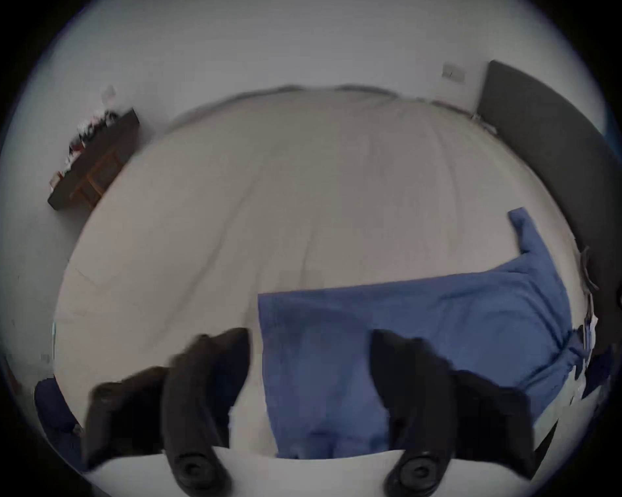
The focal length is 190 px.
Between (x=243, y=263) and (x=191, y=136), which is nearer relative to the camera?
(x=243, y=263)

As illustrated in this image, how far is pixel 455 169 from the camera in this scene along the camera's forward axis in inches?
10.98

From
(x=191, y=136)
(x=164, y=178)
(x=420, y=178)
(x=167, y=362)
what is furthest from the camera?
(x=191, y=136)

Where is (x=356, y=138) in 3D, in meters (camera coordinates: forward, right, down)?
(0.318, 0.089, -0.215)

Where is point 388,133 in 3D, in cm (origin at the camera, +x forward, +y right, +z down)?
(33.4, 16.9, -25.2)

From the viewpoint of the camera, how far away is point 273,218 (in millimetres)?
227

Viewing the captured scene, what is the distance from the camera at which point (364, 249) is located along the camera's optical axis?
20.1cm

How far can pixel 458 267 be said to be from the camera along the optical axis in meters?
0.183

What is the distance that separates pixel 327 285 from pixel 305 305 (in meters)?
0.029

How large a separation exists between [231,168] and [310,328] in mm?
283

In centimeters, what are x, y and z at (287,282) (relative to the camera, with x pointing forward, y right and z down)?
(18.6, -2.4, 3.5)

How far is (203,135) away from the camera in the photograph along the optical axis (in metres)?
0.374

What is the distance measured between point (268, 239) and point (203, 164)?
24.3 cm

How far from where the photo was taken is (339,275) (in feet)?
0.615

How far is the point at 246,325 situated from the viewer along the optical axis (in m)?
0.165

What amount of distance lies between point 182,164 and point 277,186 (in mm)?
259

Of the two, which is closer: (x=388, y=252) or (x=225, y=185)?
(x=388, y=252)

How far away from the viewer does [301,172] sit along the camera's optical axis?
269 mm

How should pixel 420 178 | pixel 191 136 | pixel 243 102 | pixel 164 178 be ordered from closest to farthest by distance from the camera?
pixel 420 178, pixel 164 178, pixel 191 136, pixel 243 102

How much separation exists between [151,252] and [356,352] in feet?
0.982

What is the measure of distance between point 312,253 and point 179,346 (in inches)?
7.25

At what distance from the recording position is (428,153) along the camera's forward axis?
0.985 feet

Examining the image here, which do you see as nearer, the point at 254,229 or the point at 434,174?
the point at 254,229
